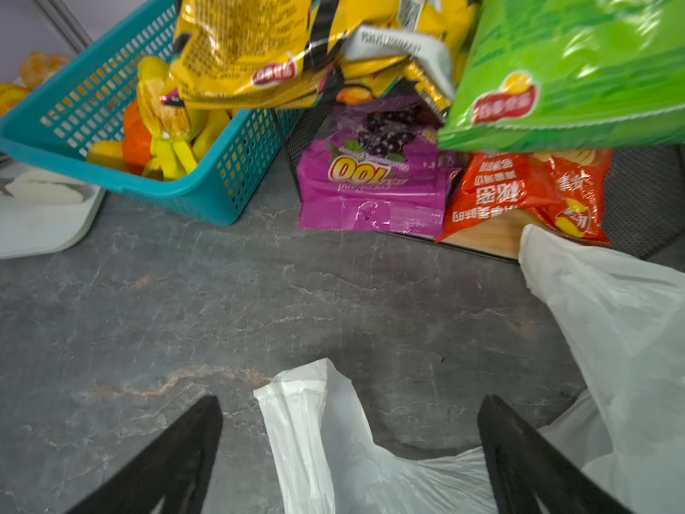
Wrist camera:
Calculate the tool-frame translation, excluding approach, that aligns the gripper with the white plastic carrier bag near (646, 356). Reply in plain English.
Aligning the claw with the white plastic carrier bag near (646, 356) in the tool frame takes 20.2 cm to the right and 6.1 cm down.
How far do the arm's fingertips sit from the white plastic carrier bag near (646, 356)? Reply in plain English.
Distance from the claw tips to the white plastic carrier bag near (646, 356) is estimated at 22.5 cm.
